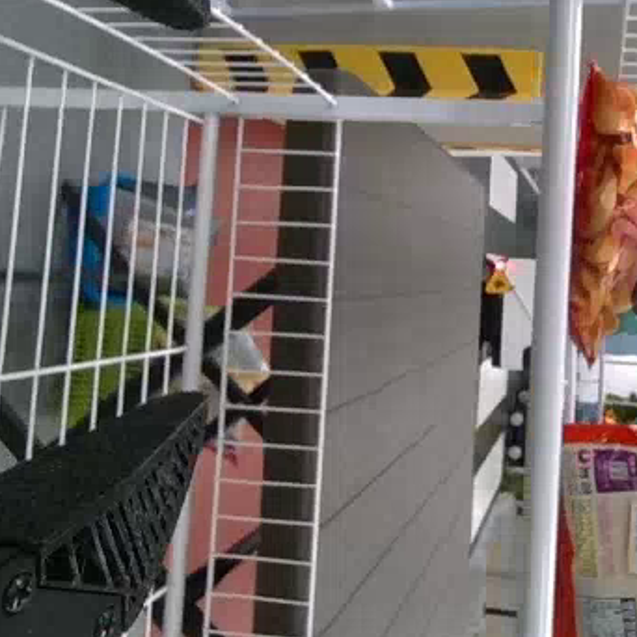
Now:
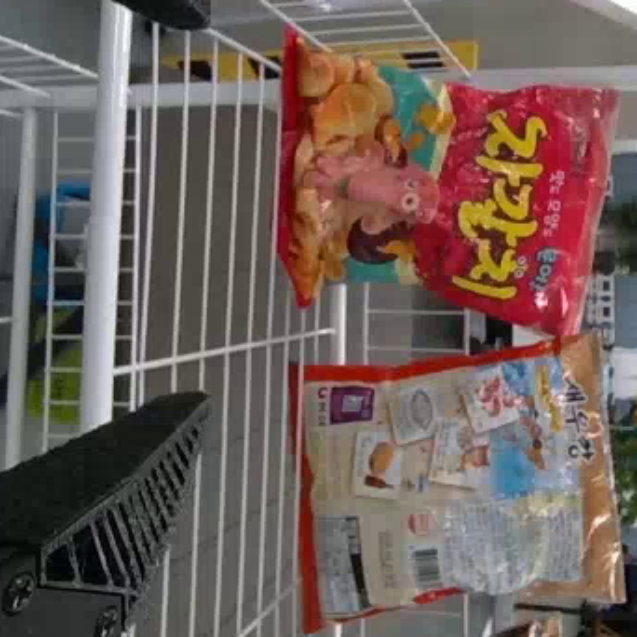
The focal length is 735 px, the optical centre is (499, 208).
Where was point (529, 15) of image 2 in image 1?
hidden
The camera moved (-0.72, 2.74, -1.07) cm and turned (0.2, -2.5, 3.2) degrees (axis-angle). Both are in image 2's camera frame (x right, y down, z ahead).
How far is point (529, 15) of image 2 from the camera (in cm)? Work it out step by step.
Match in image 1: hidden, so can't triangulate
Depth ≈ 159.1 cm
